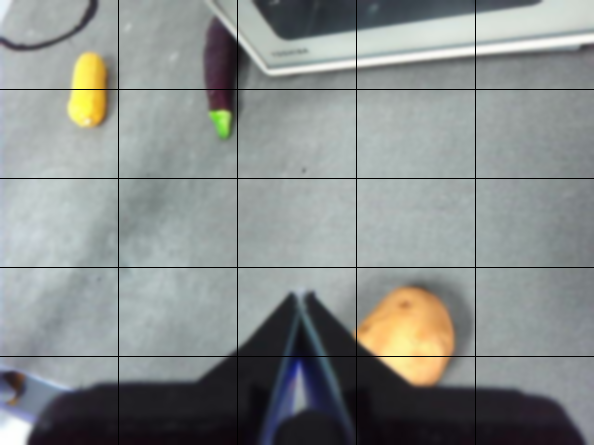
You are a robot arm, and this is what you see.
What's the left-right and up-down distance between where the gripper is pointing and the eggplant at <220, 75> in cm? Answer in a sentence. Jog 9.2 cm left and 5.5 cm up.
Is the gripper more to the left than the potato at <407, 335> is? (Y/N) Y.
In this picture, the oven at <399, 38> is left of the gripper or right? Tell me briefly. Right!
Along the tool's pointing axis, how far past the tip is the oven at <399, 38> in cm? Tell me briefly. About 27.3 cm along the axis.
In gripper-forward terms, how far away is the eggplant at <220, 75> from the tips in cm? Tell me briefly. Approximately 37.9 cm.
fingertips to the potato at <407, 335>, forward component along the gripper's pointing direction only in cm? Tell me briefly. Estimated 11.5 cm.
